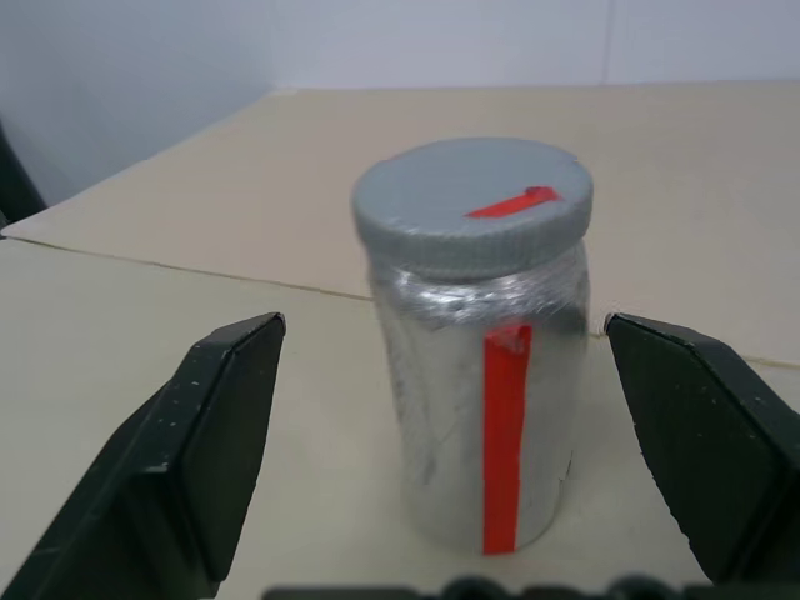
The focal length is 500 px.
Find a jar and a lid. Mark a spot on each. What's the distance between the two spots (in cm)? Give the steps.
Jar: at (481, 376), depth ~ 10.0 cm
Lid: at (471, 204), depth ~ 9.5 cm
Offset across the image ~ 3.4 cm
Depth offset = 10.0 - 9.5 = 0.5 cm
Straight-line distance = sqrt(offset across the image**2 + depth offset**2) = sqrt(3.4**2 + 0.5**2) = 3.4 cm
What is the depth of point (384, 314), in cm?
10.8
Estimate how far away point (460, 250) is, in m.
0.089
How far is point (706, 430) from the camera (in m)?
0.070
